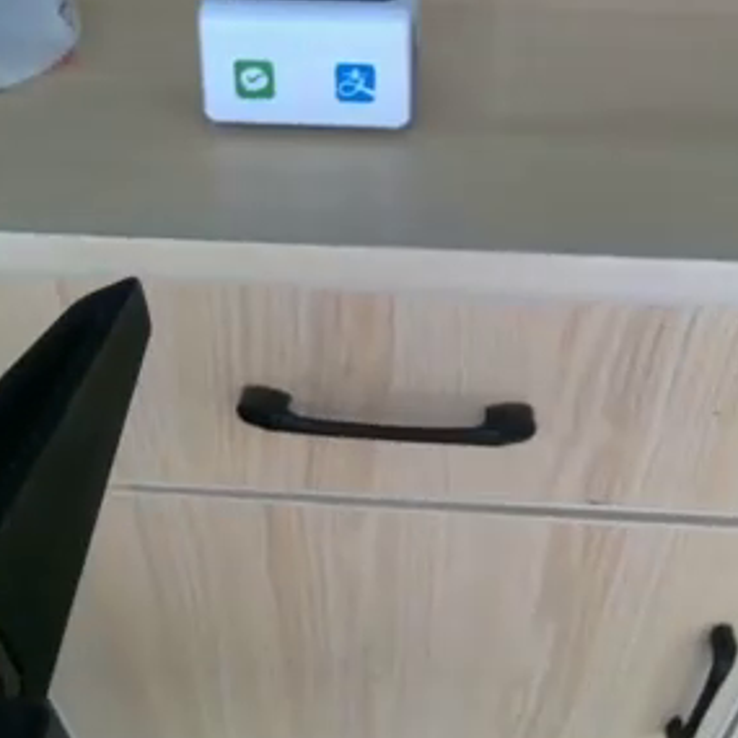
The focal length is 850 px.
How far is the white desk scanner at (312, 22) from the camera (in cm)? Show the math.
Real size ≈ 9.1 cm
Opposite edges: (200, 18), (415, 26)
Apparent size = √((415 - 200)² + (26 - 18)²) = 215 px
Distance from the camera = focal length · real size / apparent size = 850 · 9.1 / 215 = 36.0 cm
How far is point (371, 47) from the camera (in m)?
0.36
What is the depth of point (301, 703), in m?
0.57
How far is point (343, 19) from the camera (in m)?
0.36
